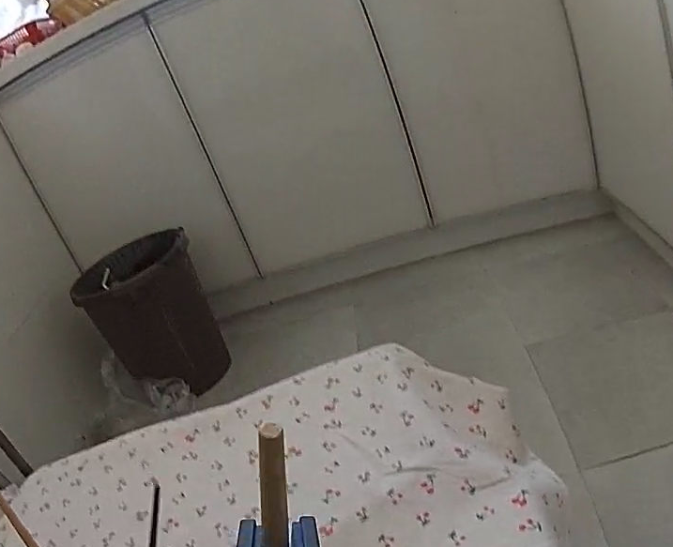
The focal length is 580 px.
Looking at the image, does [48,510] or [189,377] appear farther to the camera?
[189,377]

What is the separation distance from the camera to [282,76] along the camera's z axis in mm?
1108

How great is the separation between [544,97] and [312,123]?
0.488m

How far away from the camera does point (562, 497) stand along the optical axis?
1.431 feet

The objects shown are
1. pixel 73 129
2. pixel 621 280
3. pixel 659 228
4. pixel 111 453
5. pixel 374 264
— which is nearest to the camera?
pixel 111 453

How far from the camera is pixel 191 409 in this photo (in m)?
1.031

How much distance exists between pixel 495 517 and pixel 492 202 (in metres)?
0.948

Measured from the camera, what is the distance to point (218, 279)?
130.9 centimetres

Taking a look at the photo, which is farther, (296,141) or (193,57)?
(296,141)

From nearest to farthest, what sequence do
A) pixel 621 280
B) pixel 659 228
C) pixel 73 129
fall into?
pixel 659 228 < pixel 621 280 < pixel 73 129

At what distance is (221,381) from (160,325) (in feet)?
0.636

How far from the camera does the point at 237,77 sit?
1.103 meters

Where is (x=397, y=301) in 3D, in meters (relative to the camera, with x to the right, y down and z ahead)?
(0.129, 0.058, 1.222)

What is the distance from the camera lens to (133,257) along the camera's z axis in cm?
119.1

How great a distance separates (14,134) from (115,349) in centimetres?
54.9

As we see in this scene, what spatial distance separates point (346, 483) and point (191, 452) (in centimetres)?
18.4

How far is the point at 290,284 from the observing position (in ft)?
4.361

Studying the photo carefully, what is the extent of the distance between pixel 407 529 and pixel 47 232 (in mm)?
1092

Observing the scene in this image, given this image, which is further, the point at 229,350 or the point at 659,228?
the point at 229,350

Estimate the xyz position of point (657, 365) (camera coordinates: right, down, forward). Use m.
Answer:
(0.516, 0.120, 0.817)

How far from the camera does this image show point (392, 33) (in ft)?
3.526

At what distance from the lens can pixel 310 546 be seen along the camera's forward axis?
0.102 metres

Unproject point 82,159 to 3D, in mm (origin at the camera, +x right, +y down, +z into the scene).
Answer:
(-538, -267, 1159)
